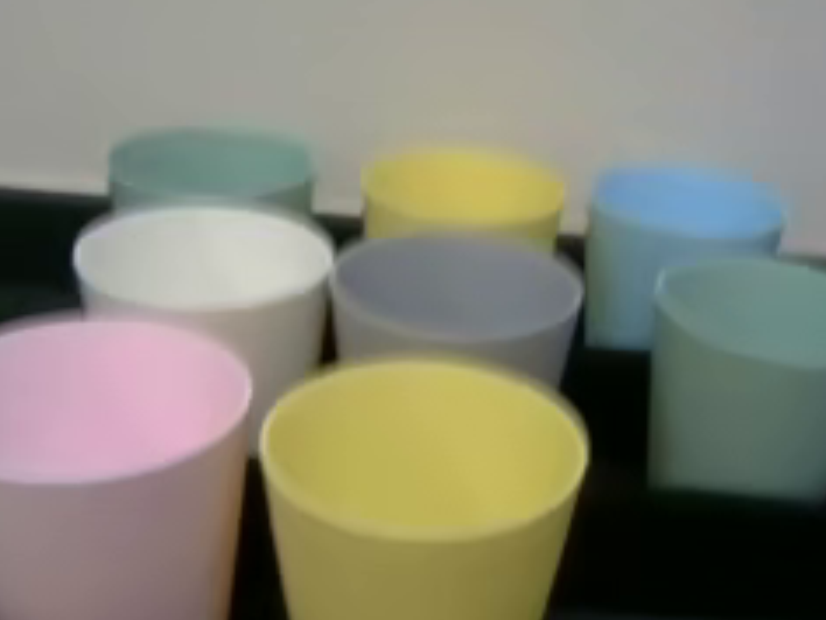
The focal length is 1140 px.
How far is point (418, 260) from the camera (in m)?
0.38
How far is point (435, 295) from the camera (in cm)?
38.3
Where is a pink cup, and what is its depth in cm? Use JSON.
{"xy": [75, 411], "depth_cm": 29.6}
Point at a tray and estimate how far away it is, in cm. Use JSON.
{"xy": [719, 611], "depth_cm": 36.3}
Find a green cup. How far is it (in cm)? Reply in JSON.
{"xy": [789, 418], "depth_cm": 34.4}
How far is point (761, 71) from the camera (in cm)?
47.6
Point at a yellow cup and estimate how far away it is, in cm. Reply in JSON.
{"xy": [425, 453], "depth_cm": 31.1}
